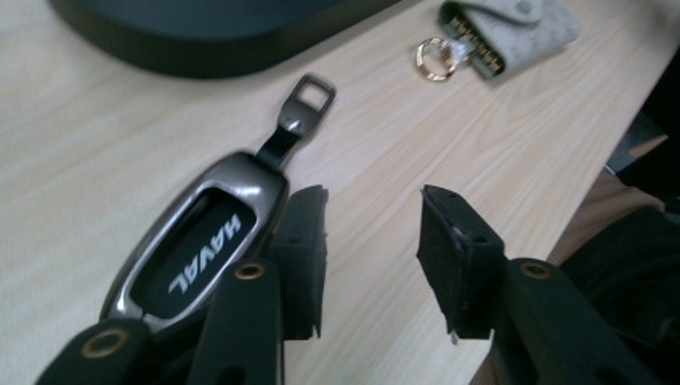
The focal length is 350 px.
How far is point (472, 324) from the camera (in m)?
0.079
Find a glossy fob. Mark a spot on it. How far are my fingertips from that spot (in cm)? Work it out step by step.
Where the fingertips would meet: at (369, 215), depth: about 11.4 cm
Glossy fob: at (210, 230), depth: about 14.4 cm
Forward = object depth - fingertip depth = 14.4 - 11.4 = 3.0 cm
Right of the fingertips: about -6.3 cm
Down from the fingertips: about 0.8 cm
Total distance = sqrt(forward^2 + right^2 + down^2) = sqrt(3.0^2 + (-6.3)^2 + 0.8^2) = 7.0 cm
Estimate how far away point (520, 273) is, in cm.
6.9
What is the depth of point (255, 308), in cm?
6.1
